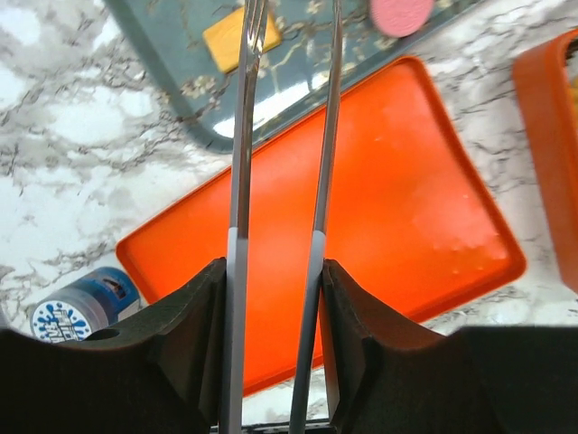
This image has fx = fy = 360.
Q1. From the camera, how far is the spot at <536, 196>? Answer in a sentence.
A1. The camera sees the spot at <536, 196> at a depth of 11.1 in.

Q2. Which of these is closer to the viewer: the spot at <395, 324> or the spot at <486, 132>? Answer in a sentence.
A2. Between the spot at <486, 132> and the spot at <395, 324>, the nearer to the camera turns out to be the spot at <395, 324>.

Q3. How far off is the spot at <256, 143> from the spot at <486, 132>? Reply in plain English.
A3. Straight-line distance, the spot at <486, 132> to the spot at <256, 143>: 7.2 in.

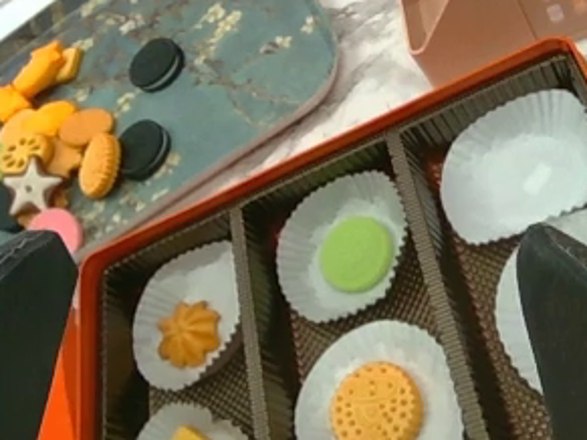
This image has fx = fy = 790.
Q4. From the camera, how far is the spot at <154, 332>? Answer in a sentence.
A4. The camera sees the spot at <154, 332> at a depth of 19.8 in.

Q5. Which of these is closer to the viewer: the spot at <487, 313> or the spot at <424, 5>? Answer in a sentence.
A5. Between the spot at <424, 5> and the spot at <487, 313>, the nearer to the camera turns out to be the spot at <487, 313>.

Q6. How far off is the spot at <487, 313> from the spot at <444, 245>? Reply in plain English.
A6. Straight-line distance, the spot at <444, 245> to the spot at <487, 313>: 1.6 in.

